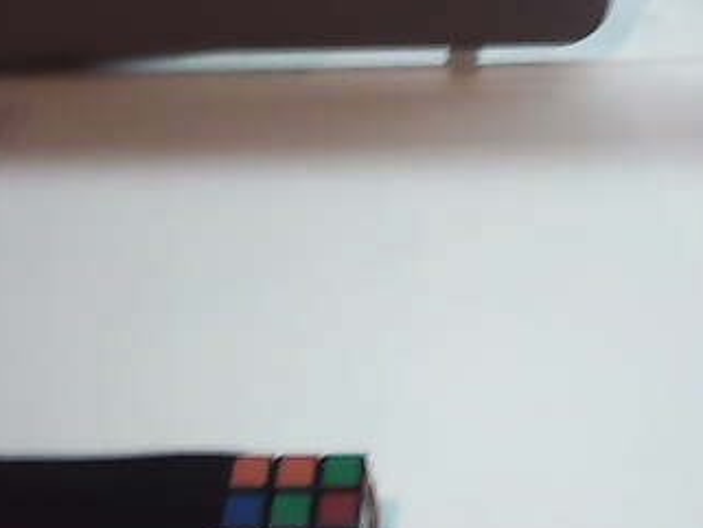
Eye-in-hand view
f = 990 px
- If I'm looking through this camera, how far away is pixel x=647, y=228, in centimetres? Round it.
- Close to 58 cm.
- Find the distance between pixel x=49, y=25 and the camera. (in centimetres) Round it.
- Roughly 74 cm from the viewpoint.
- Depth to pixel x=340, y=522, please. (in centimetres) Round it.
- Around 39 cm.
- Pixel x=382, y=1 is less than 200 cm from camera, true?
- yes
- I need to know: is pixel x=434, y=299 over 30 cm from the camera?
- yes
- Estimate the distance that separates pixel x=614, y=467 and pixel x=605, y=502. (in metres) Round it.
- Looks like 0.02 m.
